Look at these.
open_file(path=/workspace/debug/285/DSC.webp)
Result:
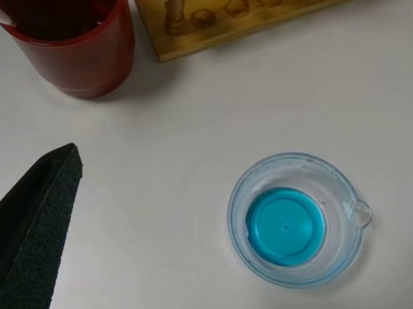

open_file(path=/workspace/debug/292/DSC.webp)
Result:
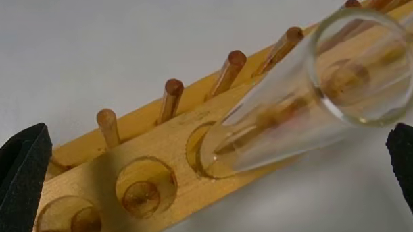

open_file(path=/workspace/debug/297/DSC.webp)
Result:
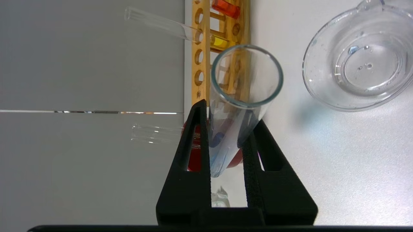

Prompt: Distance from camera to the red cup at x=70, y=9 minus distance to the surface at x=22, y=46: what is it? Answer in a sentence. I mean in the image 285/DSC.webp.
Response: The offset in depth of the red cup at x=70, y=9 relative to the surface at x=22, y=46 is 5.5 cm.

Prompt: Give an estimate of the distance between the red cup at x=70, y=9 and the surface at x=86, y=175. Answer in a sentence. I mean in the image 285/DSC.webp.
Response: The estimated distance from the surface at x=86, y=175 to the red cup at x=70, y=9 is 12.3 cm.

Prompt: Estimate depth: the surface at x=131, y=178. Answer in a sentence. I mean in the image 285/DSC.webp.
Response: The surface at x=131, y=178 appears at a camera distance of 33.8 cm.

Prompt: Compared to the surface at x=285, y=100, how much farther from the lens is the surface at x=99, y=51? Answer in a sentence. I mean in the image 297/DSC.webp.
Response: The depth of the surface at x=99, y=51 exceeds that of the surface at x=285, y=100 by 12.8 cm.

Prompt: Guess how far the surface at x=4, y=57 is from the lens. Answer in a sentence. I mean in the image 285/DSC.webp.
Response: In camera coordinates, the surface at x=4, y=57 has a depth of 36.7 cm.

